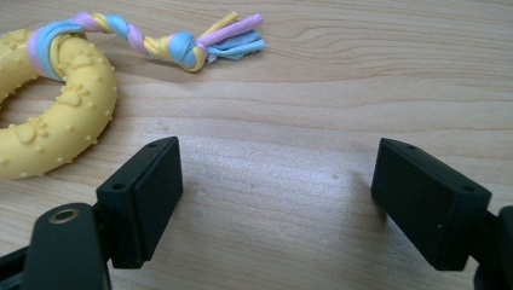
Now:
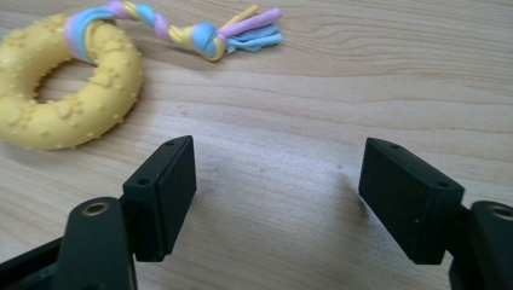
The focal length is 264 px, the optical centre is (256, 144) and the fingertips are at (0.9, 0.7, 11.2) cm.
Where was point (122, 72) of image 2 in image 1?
[93, 88]
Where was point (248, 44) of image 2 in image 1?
[230, 52]
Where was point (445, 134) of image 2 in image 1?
[441, 135]
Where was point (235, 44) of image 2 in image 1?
[215, 52]
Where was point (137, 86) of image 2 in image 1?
[111, 103]
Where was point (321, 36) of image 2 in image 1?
[305, 41]
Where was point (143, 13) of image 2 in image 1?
[115, 25]
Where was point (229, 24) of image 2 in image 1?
[208, 33]
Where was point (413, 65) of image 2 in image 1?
[400, 66]
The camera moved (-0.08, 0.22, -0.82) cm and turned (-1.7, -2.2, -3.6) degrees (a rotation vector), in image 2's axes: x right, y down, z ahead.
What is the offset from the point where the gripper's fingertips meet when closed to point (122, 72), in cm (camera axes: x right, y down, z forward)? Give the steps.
Match in image 1: (93, 88)
Lens distortion: small
With the camera's turn undone = (93, 88) rotated by (1.7, 2.2, 3.6) degrees = (110, 71)
Disparity in x = 110 − 122 = -12 px
Pixels from centre = 110 − 256 = -146 px
Depth = (focal length × move right − pixels from centre × move ahead) ÷ disparity = (264 × (-0.08) − (-146) × (-0.82)) ÷ (-12) = (-21.12 − 119.72) ÷ (-12) = -140.84 ÷ (-12) = 11.7 cm
Right of the camera = (x − centre x) × depth ÷ focal length = (122 − 256) × 11.7 ÷ 264 = -5.9 cm
Down from the camera = (y − centre y) × depth ÷ focal length = (72 − 144) × 11.7 ÷ 264 = -3.2 cm
Offset = (right, down, depth) − fingertips = (-5.9, -3.2, 11.7) − (0.9, 0.7, 11.2) = (-6.8, -3.9, 0.5) cm
Between the fingers? no
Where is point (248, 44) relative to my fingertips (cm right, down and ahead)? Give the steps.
Match in image 1: (230, 52)
Lens distortion: small
With the camera's turn undone = (230, 52) rotated by (1.7, 2.2, 3.6) degrees = (246, 42)
Disparity in x = 246 − 248 = -2 px, too small to triangulate
Estimated depth ≈ 13.6 cm
Right of the camera = (x − centre x) × depth ÷ focal length = (248 − 256) × 13.6 ÷ 264 = -0.4 cm
Down from the camera = (y − centre y) × depth ÷ focal length = (44 − 144) × 13.6 ÷ 264 = -5.2 cm
Offset = (right, down, depth) − fingertips = (-0.4, -5.2, 13.6) − (0.9, 0.7, 11.2) = (-1.3, -5.9, 2.4) cm
Between the fingers? no
